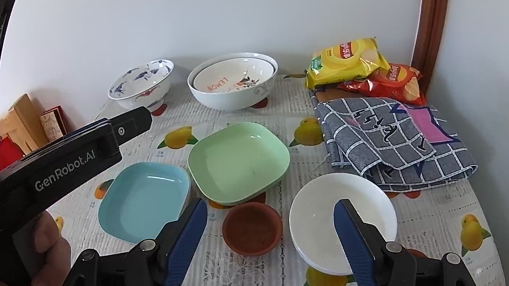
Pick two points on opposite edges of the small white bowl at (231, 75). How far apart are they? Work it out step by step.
Real size ≈ 18.5 cm
Edge pixels: (192, 83), (273, 66)
Apparent size = √((273 - 192)² + (83 - 66)²) = 83 px
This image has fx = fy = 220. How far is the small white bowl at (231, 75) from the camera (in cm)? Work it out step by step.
Depth = focal length · real size / apparent size = 220 · 18.5 / 83 = 49.0 cm
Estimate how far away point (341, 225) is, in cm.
10.3
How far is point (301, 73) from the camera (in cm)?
58.9
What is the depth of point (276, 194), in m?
0.318
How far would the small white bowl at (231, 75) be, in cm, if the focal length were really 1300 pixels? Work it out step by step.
Depth = focal length · real size / apparent size = 1300 · 18.5 / 83 = 289.8 cm
